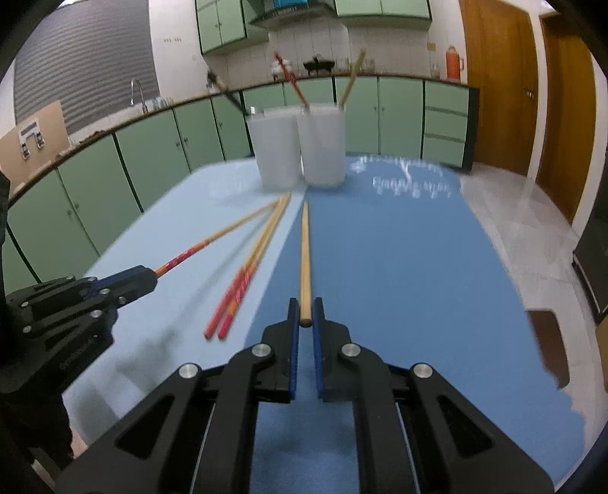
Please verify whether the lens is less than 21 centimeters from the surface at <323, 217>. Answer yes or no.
No.

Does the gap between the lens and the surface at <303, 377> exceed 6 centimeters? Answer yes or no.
Yes.

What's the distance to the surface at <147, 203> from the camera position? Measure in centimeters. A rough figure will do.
131 centimeters.

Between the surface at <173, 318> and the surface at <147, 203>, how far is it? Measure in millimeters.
1522 millimeters.

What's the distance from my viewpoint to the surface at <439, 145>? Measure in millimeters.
1538 millimeters.

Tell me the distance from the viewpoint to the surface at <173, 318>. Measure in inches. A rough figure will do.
7 inches.

